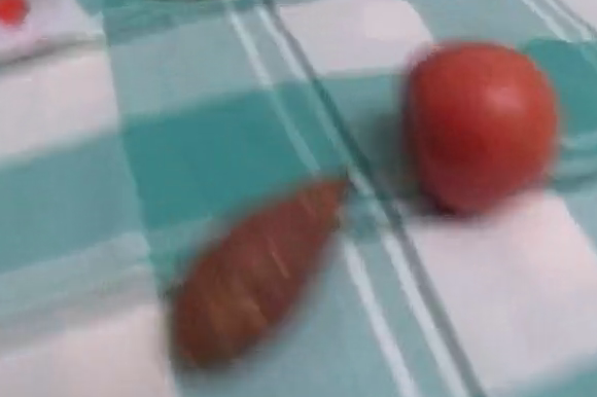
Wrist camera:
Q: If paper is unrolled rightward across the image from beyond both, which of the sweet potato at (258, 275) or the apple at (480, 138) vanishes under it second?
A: the apple
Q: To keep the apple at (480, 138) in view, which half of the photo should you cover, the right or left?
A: left
